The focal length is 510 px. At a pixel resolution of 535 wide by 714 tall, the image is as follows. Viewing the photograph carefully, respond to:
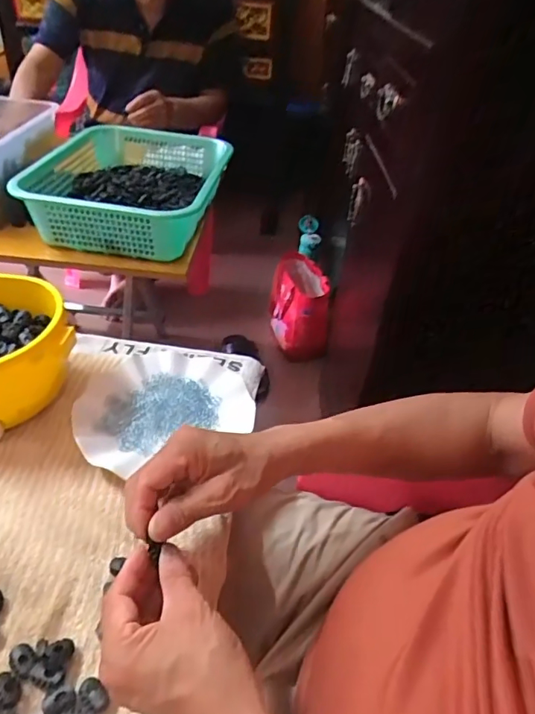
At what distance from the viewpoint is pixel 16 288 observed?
0.567m

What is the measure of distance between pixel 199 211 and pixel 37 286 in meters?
0.317

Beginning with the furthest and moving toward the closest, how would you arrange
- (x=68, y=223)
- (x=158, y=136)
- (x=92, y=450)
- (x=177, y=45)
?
(x=177, y=45)
(x=158, y=136)
(x=68, y=223)
(x=92, y=450)

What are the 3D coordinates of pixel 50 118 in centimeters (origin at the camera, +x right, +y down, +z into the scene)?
(-40.4, -44.2, 94.1)

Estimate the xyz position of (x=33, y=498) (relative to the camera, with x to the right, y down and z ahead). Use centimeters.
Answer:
(-21.5, 13.0, 46.5)

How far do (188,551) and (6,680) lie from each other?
0.505 ft

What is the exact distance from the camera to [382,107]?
0.743 metres

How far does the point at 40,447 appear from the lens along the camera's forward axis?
1.680 ft

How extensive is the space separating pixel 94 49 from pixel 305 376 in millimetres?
1034

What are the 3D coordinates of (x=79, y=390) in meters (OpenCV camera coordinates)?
(-0.211, 0.038, 0.569)

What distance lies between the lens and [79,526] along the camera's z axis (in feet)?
1.460

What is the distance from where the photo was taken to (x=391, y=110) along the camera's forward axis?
0.710m

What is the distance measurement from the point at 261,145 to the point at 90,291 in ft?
2.309

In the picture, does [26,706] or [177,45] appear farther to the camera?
[177,45]

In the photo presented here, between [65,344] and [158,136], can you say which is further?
[158,136]

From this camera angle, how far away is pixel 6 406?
492 mm

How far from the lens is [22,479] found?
0.480m

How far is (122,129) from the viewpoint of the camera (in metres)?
1.017

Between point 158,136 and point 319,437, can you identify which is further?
point 158,136

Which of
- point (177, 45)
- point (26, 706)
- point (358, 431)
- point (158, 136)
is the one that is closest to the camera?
point (26, 706)

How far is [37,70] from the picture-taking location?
1.348 metres

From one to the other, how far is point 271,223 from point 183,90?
20.78 inches

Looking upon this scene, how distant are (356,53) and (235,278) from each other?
920mm
